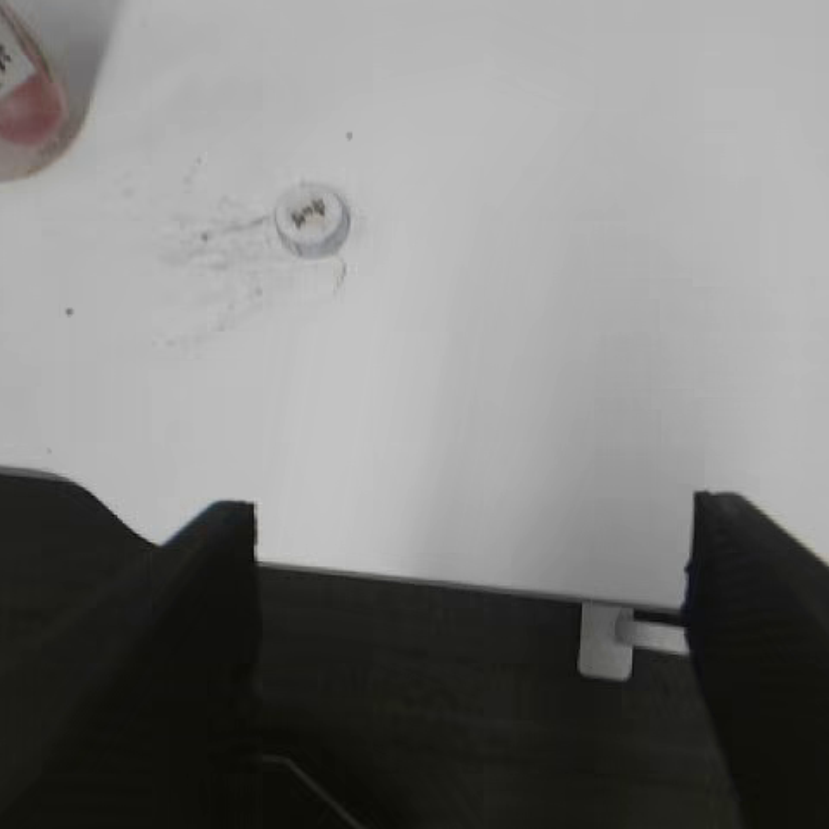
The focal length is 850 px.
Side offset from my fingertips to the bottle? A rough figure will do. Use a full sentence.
The side-to-side move that centers the gripper on the bottle is 184 mm left.
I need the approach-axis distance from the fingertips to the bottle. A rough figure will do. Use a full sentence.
In the pointing direction, the distance still to close between the jaws and the bottle is 255 mm.
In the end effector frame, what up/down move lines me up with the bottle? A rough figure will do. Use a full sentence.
The gripper's vertical error to the bottle, expressed in its own frame, is 26 mm up.
